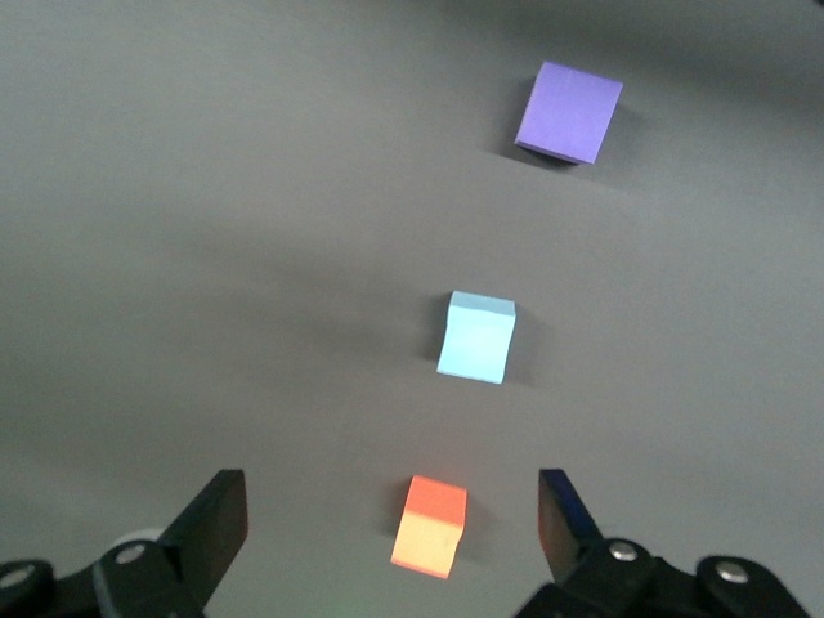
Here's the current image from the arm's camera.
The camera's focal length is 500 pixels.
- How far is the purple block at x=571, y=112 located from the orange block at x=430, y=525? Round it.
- I'd say 15 inches.
